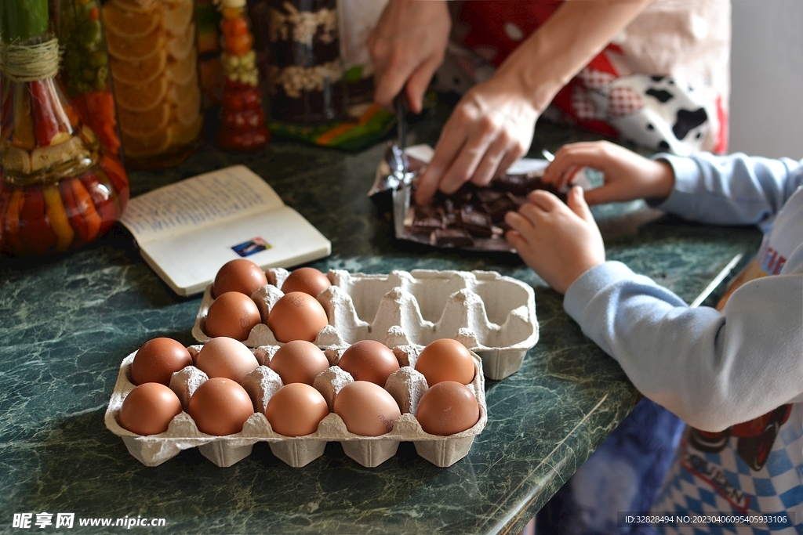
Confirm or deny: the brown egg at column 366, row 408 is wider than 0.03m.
Yes
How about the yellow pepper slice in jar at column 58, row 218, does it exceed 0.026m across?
No
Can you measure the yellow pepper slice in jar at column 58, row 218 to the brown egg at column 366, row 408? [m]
0.348m
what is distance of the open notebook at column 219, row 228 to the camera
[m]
0.972m
